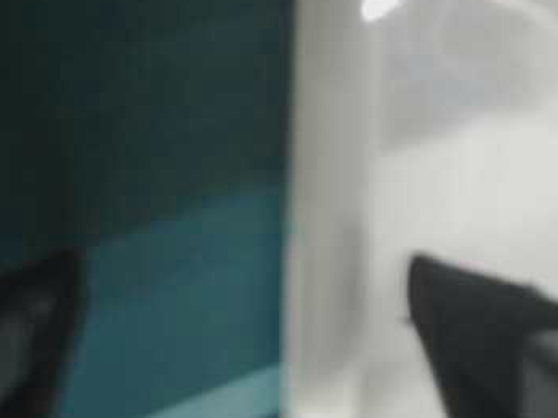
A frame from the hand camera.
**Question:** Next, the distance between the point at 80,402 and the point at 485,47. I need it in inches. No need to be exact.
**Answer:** 4 in

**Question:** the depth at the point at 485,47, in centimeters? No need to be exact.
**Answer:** 20 cm

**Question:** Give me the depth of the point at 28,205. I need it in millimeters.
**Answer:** 162 mm

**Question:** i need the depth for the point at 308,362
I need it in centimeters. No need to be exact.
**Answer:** 21 cm

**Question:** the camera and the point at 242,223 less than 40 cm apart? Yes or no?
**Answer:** Yes

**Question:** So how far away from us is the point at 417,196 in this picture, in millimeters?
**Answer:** 208 mm

